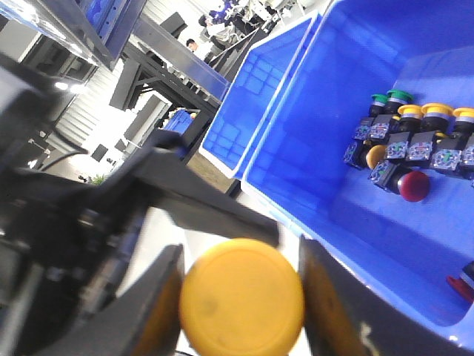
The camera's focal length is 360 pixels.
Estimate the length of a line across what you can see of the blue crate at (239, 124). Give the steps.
Physical span ≈ 31.2 cm
Edge pixels: (218, 167), (288, 29)
Span in pixels = √((288 − 218)² + (167 − 29)²) = 155 px
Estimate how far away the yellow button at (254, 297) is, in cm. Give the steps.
Physical span ≈ 3.5 cm
Edge pixels: (181, 297), (303, 297)
Span in pixels = 303 − 181 = 122 px
Depth = focal length × physical span / span in pixels = 360 × 3.5 / 122 = 10.3 cm
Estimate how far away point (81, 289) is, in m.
0.168
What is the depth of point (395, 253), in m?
0.455
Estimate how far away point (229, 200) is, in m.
0.186
